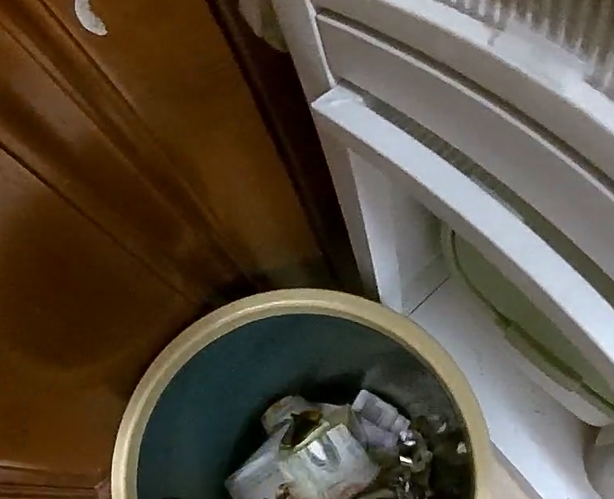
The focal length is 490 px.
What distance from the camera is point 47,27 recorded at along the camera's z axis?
0.145 meters

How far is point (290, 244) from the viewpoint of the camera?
35.3cm

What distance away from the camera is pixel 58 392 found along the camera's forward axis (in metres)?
0.271

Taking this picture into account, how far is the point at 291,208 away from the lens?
1.074 feet

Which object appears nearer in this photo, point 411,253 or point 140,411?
point 140,411

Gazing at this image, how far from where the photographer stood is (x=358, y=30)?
0.130 metres

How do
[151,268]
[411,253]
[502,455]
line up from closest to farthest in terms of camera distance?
[151,268] < [411,253] < [502,455]

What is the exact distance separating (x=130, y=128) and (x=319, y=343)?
0.755 ft

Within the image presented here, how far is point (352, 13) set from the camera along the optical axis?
12.6cm

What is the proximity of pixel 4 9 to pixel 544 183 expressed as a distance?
173mm

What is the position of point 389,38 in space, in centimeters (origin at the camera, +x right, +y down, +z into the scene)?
(2.3, -6.1, 12.6)

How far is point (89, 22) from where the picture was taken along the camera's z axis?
15.6cm

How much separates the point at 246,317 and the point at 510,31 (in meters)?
0.256

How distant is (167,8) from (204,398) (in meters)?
0.284

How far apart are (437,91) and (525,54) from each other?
0.030 metres

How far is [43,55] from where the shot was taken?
0.496ft

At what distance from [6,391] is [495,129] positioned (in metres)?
0.273

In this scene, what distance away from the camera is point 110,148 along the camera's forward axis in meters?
0.202

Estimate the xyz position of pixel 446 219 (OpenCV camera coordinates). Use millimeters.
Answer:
(44, -11, 151)

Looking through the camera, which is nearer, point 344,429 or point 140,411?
point 140,411

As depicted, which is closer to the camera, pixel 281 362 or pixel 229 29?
pixel 229 29

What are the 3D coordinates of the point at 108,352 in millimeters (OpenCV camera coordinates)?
(-127, 62, 286)

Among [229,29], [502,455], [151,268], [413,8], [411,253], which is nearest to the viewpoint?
[413,8]
